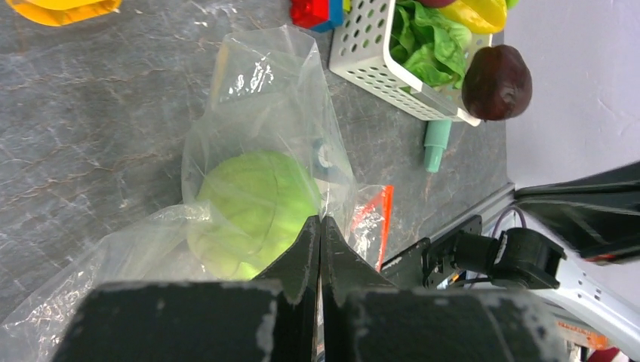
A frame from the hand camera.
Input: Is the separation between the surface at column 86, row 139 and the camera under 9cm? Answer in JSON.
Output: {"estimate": false}
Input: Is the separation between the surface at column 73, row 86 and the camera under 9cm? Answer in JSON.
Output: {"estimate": false}
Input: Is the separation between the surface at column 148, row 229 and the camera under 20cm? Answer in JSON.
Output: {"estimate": false}
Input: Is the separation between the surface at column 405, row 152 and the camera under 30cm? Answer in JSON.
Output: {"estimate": false}
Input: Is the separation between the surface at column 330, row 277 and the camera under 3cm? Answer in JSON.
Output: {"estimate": false}
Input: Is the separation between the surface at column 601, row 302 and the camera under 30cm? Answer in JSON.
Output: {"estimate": false}
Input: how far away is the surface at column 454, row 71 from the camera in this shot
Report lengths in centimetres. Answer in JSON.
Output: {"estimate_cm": 29.8}
